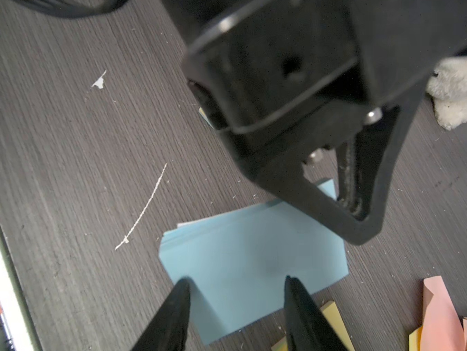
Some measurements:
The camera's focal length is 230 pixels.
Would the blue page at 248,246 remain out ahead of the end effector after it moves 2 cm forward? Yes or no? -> no
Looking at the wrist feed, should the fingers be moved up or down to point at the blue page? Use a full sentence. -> In the wrist camera image, pointing straight at the blue page requires the gripper to move up.
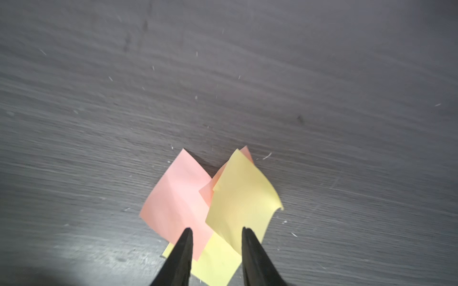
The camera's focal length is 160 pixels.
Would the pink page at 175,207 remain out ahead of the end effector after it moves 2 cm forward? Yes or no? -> yes
